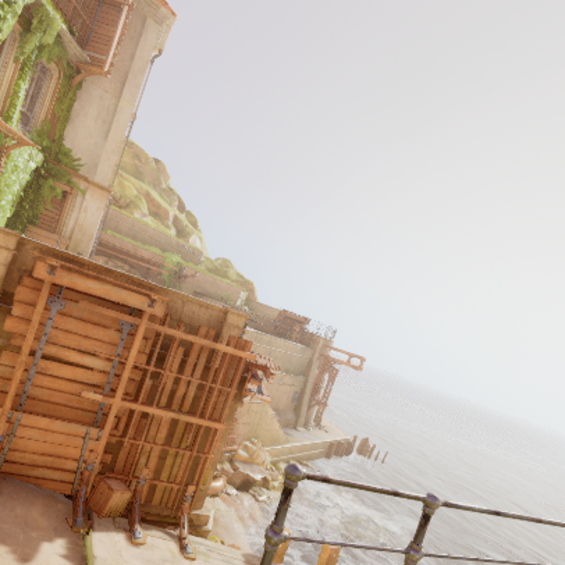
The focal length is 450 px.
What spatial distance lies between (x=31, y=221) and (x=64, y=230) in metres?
1.42

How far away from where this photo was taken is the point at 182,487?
33.5 ft

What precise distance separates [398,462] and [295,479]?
47.6m

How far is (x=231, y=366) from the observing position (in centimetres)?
1087

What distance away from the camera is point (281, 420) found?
29694 mm

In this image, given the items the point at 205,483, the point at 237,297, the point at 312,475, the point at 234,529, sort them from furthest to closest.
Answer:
1. the point at 237,297
2. the point at 234,529
3. the point at 205,483
4. the point at 312,475

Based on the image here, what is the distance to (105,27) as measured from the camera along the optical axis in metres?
20.2

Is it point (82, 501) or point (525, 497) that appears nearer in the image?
point (82, 501)

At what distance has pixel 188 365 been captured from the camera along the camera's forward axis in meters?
10.4

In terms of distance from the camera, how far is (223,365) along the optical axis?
10570 mm

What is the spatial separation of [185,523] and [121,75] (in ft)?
64.0

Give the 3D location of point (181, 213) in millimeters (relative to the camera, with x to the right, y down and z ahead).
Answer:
(-10114, -6435, 45256)

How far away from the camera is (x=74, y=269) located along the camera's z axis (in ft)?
31.3

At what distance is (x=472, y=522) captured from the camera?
31920 millimetres

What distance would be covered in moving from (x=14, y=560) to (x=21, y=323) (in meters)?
4.48

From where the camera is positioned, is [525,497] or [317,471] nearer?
[317,471]

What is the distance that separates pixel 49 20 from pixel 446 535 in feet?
109

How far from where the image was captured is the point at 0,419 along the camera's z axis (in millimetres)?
8458

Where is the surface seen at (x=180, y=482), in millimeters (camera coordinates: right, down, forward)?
(-2551, 4987, 10357)

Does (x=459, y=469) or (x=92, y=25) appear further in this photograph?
(x=459, y=469)

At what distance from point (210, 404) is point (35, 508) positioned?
4188 millimetres

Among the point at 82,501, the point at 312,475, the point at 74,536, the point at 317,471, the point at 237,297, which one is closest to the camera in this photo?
the point at 312,475

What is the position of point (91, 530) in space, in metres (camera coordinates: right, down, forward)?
(-3.77, 4.90, 8.01)
